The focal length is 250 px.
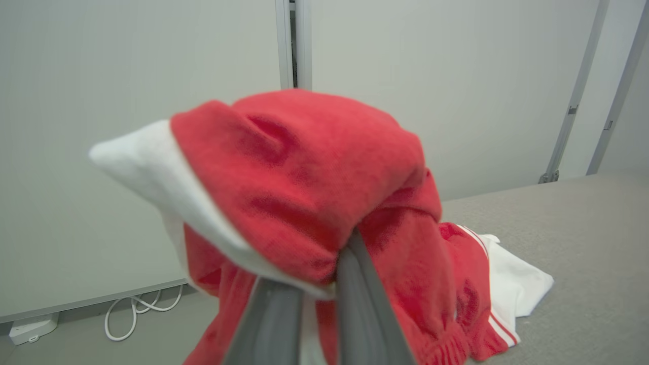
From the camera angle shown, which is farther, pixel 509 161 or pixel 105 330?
pixel 509 161

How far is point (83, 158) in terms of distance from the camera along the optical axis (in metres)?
0.50

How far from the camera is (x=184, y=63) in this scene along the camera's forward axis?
50.2cm

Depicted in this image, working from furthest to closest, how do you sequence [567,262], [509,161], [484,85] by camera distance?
1. [509,161]
2. [484,85]
3. [567,262]

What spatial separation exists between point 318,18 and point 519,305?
62.0cm

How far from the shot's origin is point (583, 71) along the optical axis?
88.8 cm

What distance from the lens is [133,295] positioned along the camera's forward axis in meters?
0.65

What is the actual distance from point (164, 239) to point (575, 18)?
148.7 cm

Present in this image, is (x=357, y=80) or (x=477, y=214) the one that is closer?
(x=477, y=214)

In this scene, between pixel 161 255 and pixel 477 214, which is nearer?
pixel 477 214

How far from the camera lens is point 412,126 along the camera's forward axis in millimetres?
748

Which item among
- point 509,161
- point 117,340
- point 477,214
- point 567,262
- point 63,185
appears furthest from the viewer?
point 509,161

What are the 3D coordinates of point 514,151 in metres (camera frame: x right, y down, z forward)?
(0.759, -0.115, 0.954)

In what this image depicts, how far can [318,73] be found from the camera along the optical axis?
0.60m

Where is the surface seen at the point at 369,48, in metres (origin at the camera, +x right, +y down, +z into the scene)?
(0.117, -0.330, 0.615)

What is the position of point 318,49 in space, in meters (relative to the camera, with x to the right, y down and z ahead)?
(-0.010, -0.308, 0.577)

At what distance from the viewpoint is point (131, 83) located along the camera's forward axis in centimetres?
48.5

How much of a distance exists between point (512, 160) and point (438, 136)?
431 millimetres

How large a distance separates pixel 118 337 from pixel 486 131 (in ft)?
4.16

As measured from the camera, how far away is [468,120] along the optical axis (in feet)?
2.66

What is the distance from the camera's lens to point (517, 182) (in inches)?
40.62

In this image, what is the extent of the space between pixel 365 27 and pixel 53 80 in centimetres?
65.7

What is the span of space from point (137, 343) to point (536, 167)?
153.7cm
